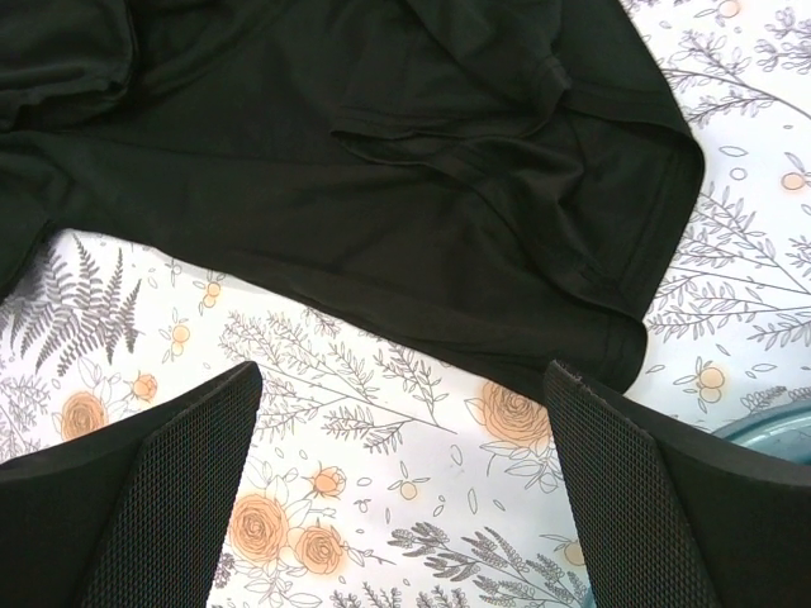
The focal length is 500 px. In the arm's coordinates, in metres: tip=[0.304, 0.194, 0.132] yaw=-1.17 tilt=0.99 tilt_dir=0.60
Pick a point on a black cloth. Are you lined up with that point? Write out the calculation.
Black cloth: at (460, 176)
Where the gripper would land if lowered straight down: (469, 366)
Error right in the picture ≈ -0.003 m
Error up in the picture ≈ 0.101 m
Picture right, in the arm's axes = (cos(yaw), sin(yaw)) = (cos(-1.17), sin(-1.17)) = (0.390, -0.921)
Picture up, in the arm's axes = (-sin(yaw), cos(yaw)) = (0.921, 0.390)
Move = error right × picture right + error up × picture up = -0.003 × (0.390, -0.921) + 0.101 × (0.921, 0.390) = (0.092, 0.042) m
New position = tip + move = (0.304, 0.194) + (0.092, 0.042) = (0.396, 0.236) m
Length of the move = √(0.092² + 0.042²) = 0.101 m
Lined up (within 0.02 m)? 0.101 ≥ 0.02, so no
